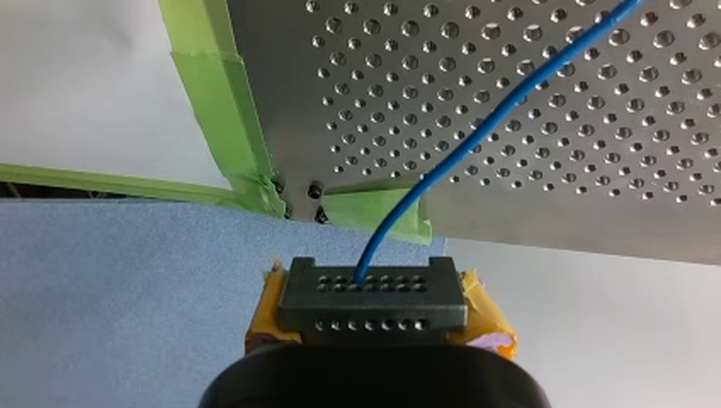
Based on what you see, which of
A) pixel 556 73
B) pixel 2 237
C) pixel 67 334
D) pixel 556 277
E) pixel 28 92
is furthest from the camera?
pixel 67 334

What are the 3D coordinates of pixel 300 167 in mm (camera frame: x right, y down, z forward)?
(-46, -38, 378)

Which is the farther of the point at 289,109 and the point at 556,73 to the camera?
the point at 289,109

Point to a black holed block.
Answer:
(374, 298)

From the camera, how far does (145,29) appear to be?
0.304 metres

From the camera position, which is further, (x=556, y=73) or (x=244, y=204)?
(x=244, y=204)

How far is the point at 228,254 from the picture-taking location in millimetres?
501

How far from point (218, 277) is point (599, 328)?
14.90 inches

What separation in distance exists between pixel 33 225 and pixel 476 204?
0.402 meters

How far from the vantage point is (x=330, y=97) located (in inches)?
12.57

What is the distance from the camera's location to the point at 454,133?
327 millimetres

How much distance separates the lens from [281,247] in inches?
19.41

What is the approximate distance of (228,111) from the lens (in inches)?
13.62

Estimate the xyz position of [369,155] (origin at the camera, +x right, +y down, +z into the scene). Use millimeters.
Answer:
(5, -44, 354)

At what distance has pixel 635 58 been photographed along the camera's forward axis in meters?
0.264

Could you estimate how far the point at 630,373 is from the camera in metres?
0.551

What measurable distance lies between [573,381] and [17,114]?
1.991 ft

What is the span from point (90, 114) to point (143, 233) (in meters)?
0.141
